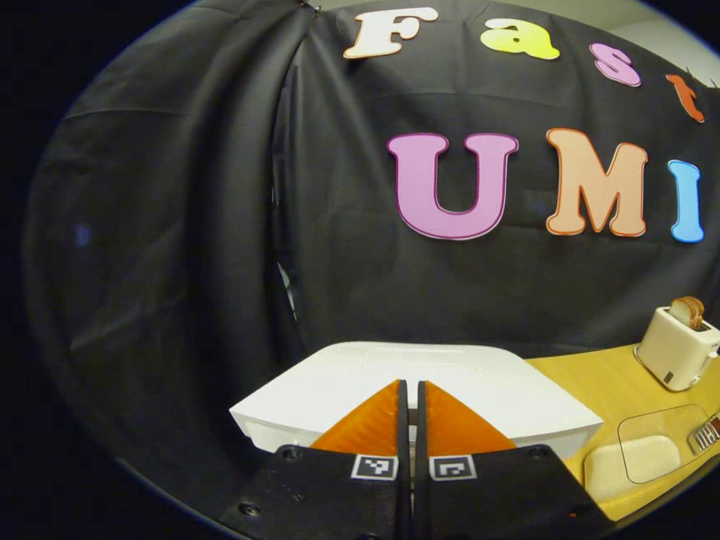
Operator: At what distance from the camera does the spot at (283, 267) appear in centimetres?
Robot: 66.5
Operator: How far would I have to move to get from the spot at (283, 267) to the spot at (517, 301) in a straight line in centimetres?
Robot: 59.1
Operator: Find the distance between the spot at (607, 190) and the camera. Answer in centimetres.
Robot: 40.4
